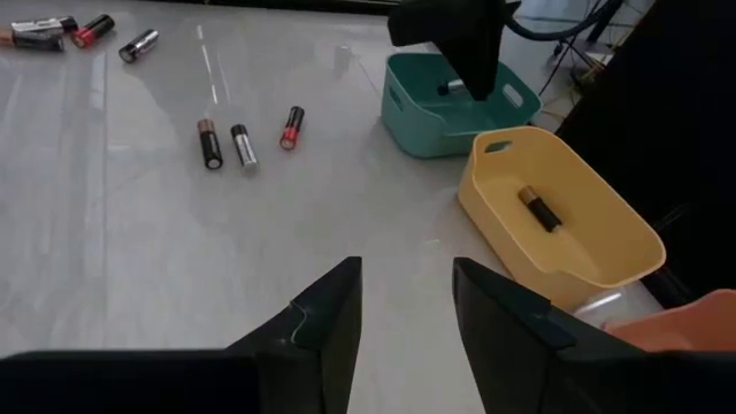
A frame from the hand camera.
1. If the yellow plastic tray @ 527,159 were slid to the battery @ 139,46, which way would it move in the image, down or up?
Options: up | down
up
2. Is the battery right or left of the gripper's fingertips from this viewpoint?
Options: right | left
left
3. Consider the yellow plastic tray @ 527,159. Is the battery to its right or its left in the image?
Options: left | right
left
